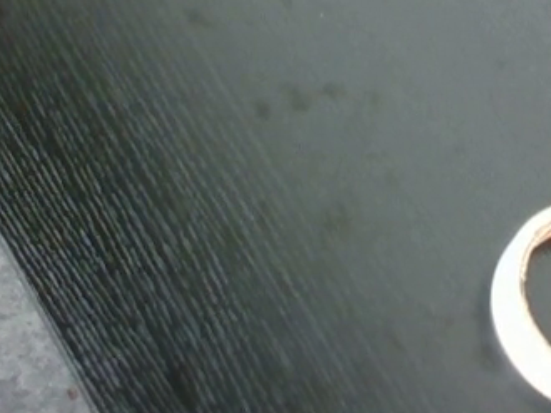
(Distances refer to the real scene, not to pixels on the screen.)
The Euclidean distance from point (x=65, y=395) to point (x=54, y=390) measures 1.5cm.
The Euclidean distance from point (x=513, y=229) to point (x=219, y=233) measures 13.3cm.
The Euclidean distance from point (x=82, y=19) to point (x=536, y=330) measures 24.7cm.
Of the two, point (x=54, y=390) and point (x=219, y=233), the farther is point (x=54, y=390).
